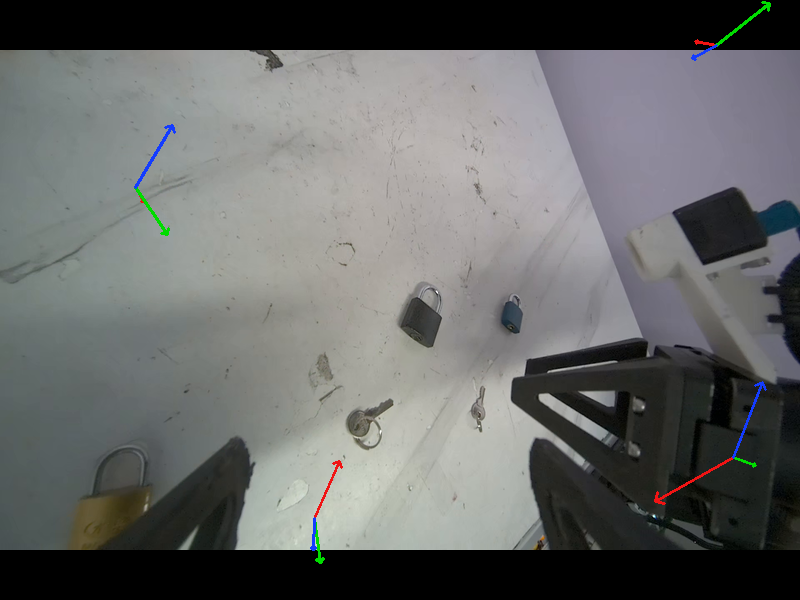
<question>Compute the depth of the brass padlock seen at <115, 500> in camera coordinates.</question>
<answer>0.12 m</answer>
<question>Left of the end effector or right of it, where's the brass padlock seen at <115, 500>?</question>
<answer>Left</answer>
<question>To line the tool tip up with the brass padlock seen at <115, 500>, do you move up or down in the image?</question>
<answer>Down</answer>
